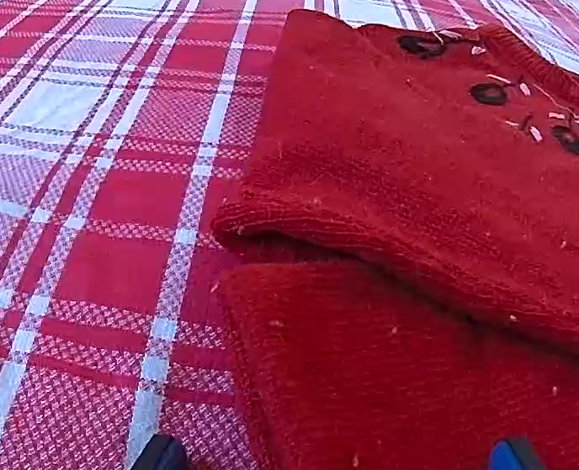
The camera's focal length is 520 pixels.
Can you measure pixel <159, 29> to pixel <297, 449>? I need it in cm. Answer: They're about 29.0 cm apart.
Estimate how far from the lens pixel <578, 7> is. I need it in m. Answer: Around 0.583 m.
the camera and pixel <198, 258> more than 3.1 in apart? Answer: yes
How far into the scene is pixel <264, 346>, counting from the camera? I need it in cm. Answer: Roughly 11.2 cm.
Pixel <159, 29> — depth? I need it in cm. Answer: Depth: 30.9 cm.
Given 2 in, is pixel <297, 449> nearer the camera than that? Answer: no
